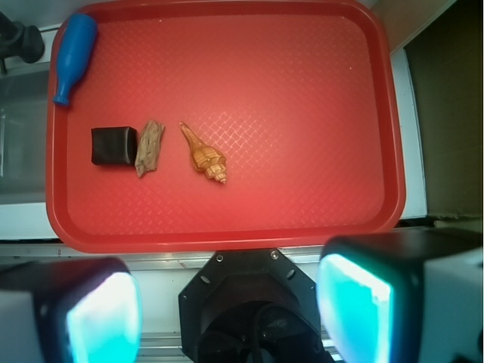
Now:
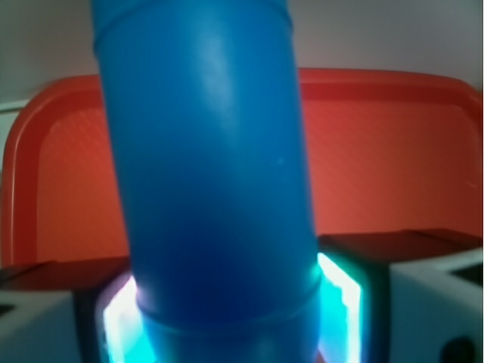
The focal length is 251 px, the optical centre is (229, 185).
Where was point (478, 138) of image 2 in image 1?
[375, 44]
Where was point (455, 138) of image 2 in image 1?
[354, 43]
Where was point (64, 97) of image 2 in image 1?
[98, 11]
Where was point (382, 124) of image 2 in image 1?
[296, 31]
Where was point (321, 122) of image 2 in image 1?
[253, 28]
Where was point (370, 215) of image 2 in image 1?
[281, 86]
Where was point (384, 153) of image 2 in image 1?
[295, 49]
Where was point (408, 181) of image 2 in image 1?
[312, 68]
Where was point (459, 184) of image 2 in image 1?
[354, 73]
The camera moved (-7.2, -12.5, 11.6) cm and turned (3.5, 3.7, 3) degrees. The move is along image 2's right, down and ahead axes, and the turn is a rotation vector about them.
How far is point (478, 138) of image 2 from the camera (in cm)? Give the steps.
Same point in image 1: (375, 44)
Lens distortion: too large to triangulate
Estimated depth ≈ 20.3 cm
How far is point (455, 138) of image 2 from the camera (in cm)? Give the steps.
Same point in image 1: (354, 43)
Lens distortion: too large to triangulate
Estimated depth ≈ 20.3 cm
